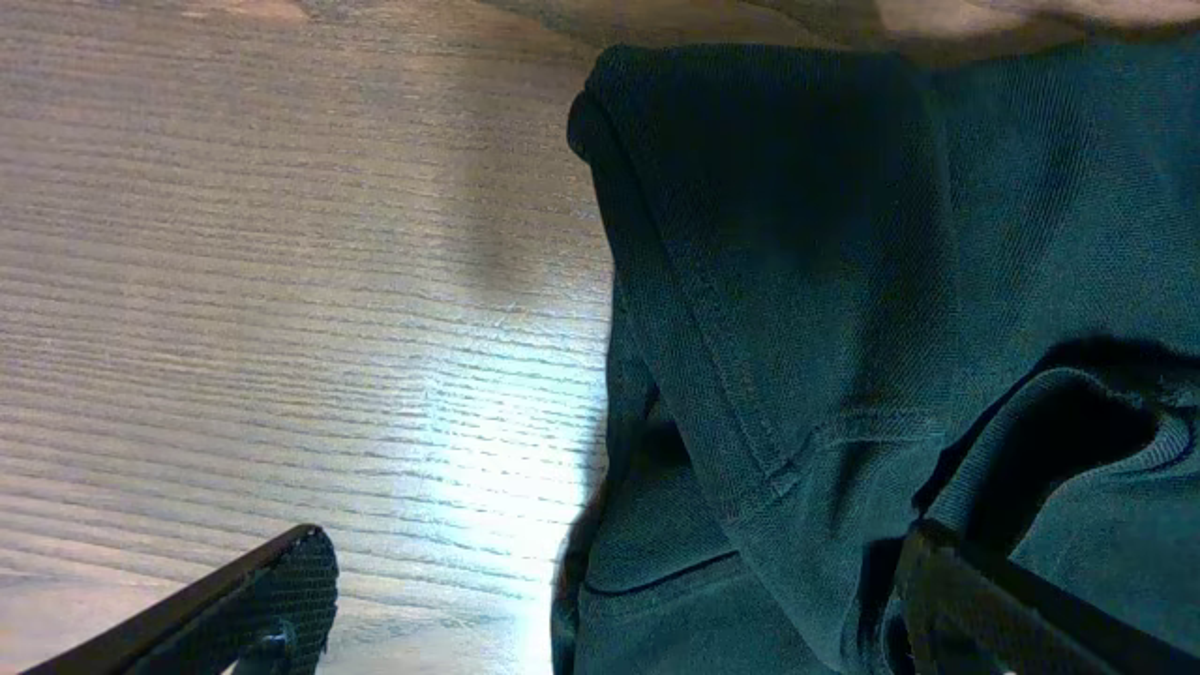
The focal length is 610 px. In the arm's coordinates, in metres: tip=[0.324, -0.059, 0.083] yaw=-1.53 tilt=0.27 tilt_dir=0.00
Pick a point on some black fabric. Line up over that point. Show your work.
Black fabric: pixel (906, 233)
Spot straight below the gripper: (597, 392)
Gap right in the picture ≈ 0.072 m
Gap up in the picture ≈ 0.049 m
Picture right, in the arm's axes = (cos(yaw), sin(yaw)) = (cos(-1.53), sin(-1.53)) = (0.041, -0.999)
Picture up, in the arm's axes = (-sin(yaw), cos(yaw)) = (0.999, 0.041)
Move = gap right × picture right + gap up × picture up = 0.072 × (0.041, -0.999) + 0.049 × (0.999, 0.041) = (0.052, -0.070) m
Target = tip + move = (0.324, -0.059) + (0.052, -0.070) = (0.376, -0.129) m
Length of the move = √(0.052² + (-0.070)²) = 0.087 m
Lined up to begin with (within 0.02 m)? 0.087 ≥ 0.02, so no
